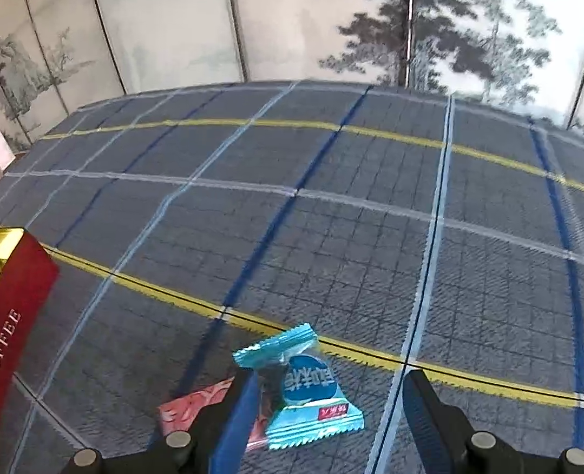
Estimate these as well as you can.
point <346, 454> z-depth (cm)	12
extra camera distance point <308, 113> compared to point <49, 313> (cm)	14
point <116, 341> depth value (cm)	18
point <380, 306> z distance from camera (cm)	17
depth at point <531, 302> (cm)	16
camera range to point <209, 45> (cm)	90
